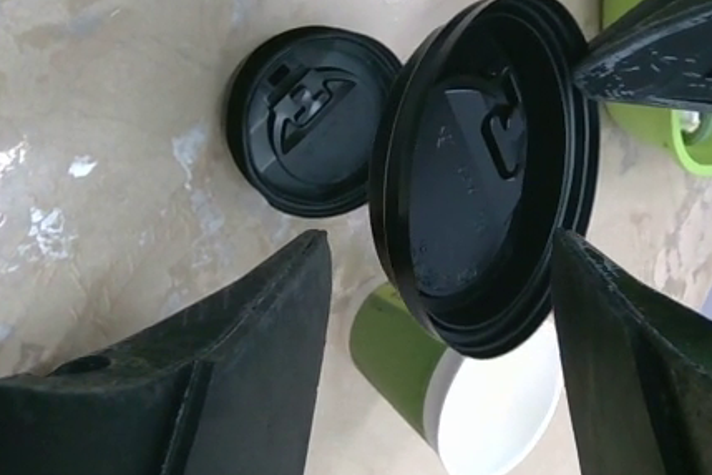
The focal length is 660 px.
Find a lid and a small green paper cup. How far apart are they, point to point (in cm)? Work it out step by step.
Lid: pixel (306, 97), depth ≈ 30.9 cm
Small green paper cup: pixel (483, 412), depth ≈ 32.2 cm
Gap in the image plane ≈ 17.6 cm
Depth gap = 32.2 − 30.9 = 1.3 cm
Distance = √(gap in the image plane² + depth gap²) = √(17.6² + 1.3²) = 17.6 cm
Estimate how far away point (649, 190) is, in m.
0.584
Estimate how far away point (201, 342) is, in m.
0.083
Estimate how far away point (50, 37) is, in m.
0.263
